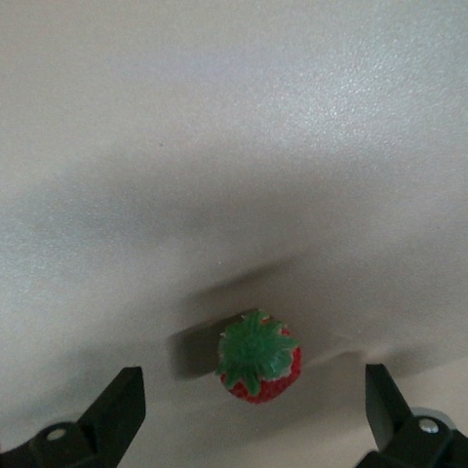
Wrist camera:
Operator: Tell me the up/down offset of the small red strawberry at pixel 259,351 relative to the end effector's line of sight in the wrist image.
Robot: Up 2.1 cm
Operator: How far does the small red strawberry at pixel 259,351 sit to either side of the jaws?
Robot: Right 0.3 cm
